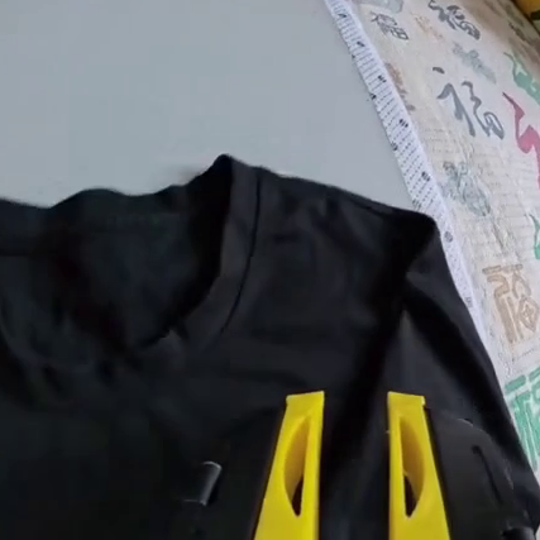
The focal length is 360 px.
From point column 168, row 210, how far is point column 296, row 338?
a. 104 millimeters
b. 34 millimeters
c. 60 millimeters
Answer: a.
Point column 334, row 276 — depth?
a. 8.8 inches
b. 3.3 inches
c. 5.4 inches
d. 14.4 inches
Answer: a.
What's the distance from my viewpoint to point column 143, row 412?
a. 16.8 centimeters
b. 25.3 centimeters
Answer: a.
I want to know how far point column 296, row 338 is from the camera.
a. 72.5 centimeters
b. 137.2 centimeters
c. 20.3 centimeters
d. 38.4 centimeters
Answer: c.
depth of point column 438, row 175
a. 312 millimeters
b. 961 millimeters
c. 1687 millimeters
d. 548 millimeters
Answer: a.
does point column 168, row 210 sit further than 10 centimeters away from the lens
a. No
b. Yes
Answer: b.
